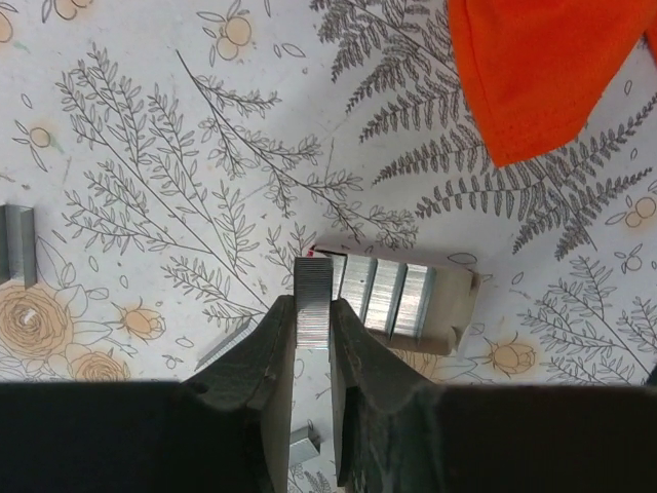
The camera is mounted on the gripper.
[request] What's farther from the viewpoint: the point at (478,179) or the point at (3,359)? Answer in a sentence.
[reply] The point at (3,359) is the farther one.
[request] what depth is the point at (348,41) at
Answer in a sentence.
[reply] Its depth is about 6.6 inches.
[request] Which is further off, the point at (279,326) or the point at (17,34)? Answer in a sentence.
[reply] That would be the point at (17,34).
[request] How far does the point at (131,289) lie from the point of view of this shot? Answer in a sentence.
[reply] I'd say 7.9 inches.
[request] Let me know the depth of the point at (181,137). Answer in a sentence.
[reply] The depth is 7.1 inches.
[request] Work out how far the point at (348,41) is from the point at (17,34). Tell me briefly.
[reply] approx 5.1 inches
[request] Now find how far the point at (3,359) is from the point at (181,137). Answer in a sentence.
[reply] It comes to 5.8 inches.
